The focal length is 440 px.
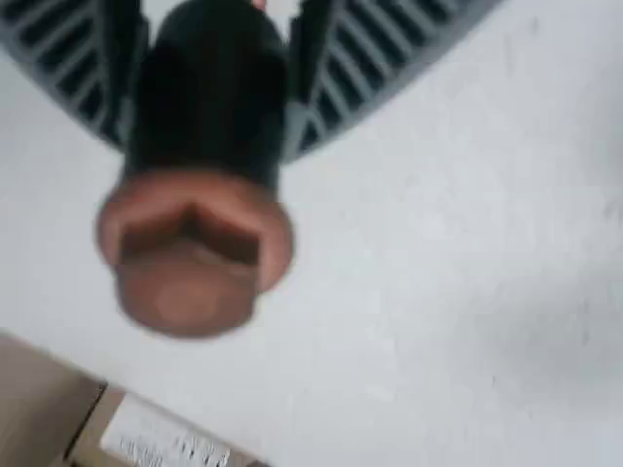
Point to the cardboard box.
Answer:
(53, 418)

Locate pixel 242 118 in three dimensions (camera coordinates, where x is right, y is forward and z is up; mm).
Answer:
(-16, 112, 28)

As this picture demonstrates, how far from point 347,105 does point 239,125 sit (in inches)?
1.11

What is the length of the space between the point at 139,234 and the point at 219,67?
0.048 m

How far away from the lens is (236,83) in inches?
4.50

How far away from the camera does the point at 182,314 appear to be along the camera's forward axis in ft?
0.325

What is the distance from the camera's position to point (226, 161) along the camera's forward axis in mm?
105

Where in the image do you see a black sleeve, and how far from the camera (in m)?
(212, 92), 0.111 m

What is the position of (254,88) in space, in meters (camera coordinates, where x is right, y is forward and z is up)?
(-0.013, 0.117, 0.036)

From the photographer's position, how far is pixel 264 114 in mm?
117

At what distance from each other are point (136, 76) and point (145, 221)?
0.138ft

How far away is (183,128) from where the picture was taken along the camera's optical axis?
0.355ft

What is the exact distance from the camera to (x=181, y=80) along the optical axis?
111 mm

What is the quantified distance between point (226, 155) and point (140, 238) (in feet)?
0.091

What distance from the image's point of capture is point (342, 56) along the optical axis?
4.00 inches

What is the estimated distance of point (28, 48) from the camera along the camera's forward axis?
0.322 ft
